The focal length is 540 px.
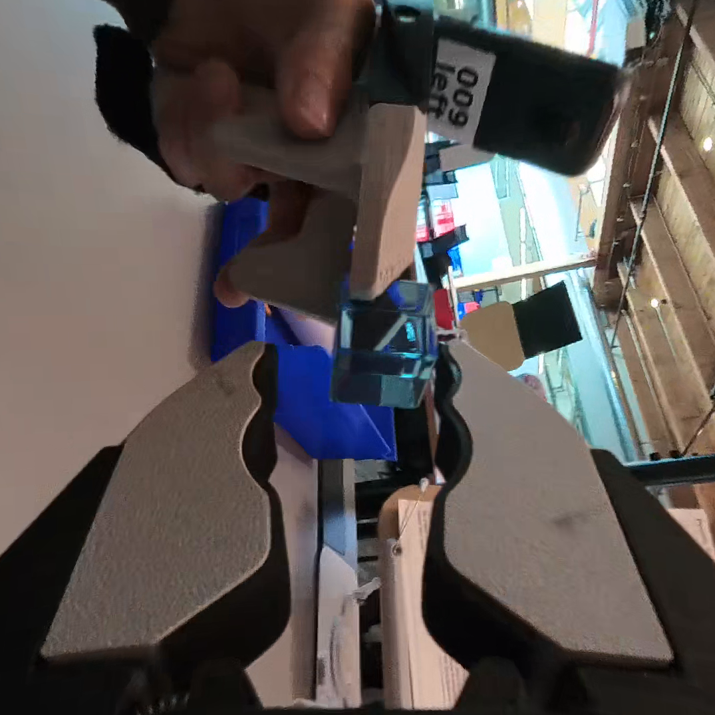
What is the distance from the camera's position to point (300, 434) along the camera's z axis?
590 millimetres

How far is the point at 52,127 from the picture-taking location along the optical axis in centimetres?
31.5

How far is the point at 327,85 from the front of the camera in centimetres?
15.5

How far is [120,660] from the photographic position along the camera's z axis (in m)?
0.060

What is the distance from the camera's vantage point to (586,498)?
82 millimetres

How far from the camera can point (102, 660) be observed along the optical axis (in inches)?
2.35
